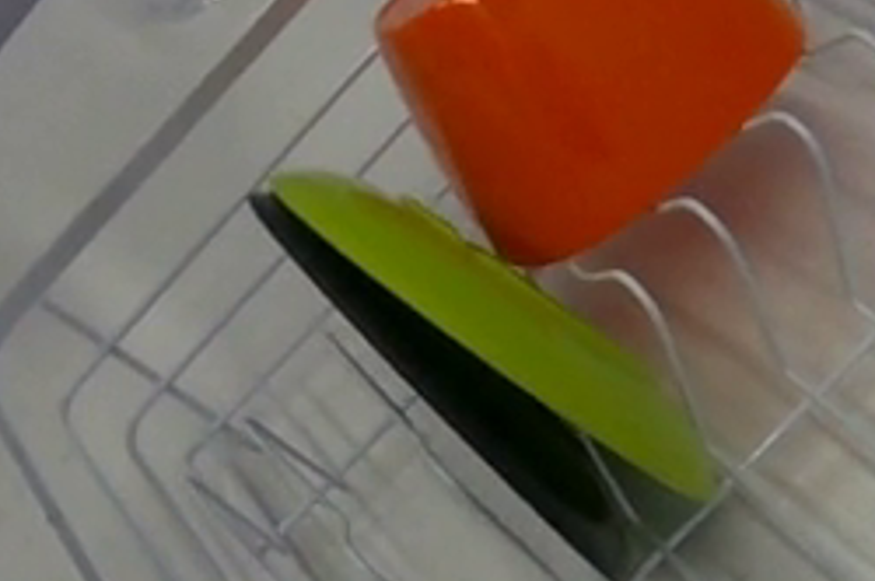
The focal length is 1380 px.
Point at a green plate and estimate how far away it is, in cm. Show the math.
Pixel: (393, 239)
Edge pixels: (300, 172), (715, 471)
Size in the image = sqrt((715 - 300)^2 + (471 - 172)^2) = 511 px
True size: about 13.0 cm
Distance = focal length * true size / size in the image = 1380 * 13.0 / 511 = 35.1 cm
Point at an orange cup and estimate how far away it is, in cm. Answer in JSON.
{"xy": [589, 36], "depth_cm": 35.3}
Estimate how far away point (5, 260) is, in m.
0.671
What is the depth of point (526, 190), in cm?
37.6
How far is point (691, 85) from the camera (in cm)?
35.7
